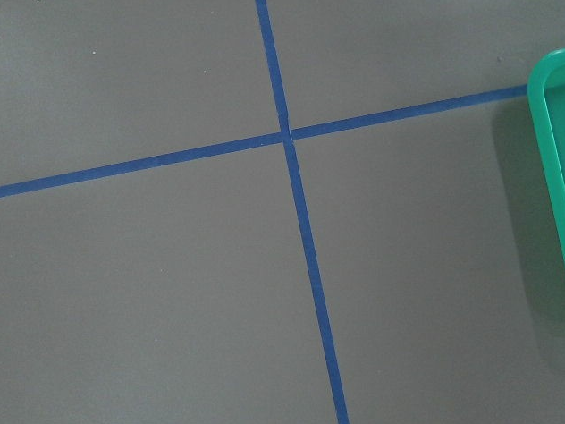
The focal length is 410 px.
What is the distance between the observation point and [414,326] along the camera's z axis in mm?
384

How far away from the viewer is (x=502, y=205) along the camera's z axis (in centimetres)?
38.3

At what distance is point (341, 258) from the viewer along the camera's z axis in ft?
1.27

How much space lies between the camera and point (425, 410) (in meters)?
0.38

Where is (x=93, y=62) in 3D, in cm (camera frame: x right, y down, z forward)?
(-18.0, -14.2, 39.4)

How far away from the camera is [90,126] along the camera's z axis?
39.2 cm

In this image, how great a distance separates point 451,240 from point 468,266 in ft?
0.10

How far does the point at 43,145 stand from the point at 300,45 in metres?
0.26

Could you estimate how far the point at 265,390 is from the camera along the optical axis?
0.38 meters

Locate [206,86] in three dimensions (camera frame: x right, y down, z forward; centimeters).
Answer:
(-7.2, -11.9, 39.2)

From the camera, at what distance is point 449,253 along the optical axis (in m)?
0.38

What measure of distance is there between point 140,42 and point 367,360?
36.6 cm

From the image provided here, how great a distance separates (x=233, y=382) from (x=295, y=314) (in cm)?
8.5

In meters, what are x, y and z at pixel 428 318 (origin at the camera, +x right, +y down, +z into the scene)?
(0.135, 0.099, 0.384)

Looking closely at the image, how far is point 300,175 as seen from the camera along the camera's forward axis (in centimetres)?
38.9

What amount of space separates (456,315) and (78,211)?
1.200ft

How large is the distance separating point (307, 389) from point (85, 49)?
383 millimetres

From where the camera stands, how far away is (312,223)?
387 mm
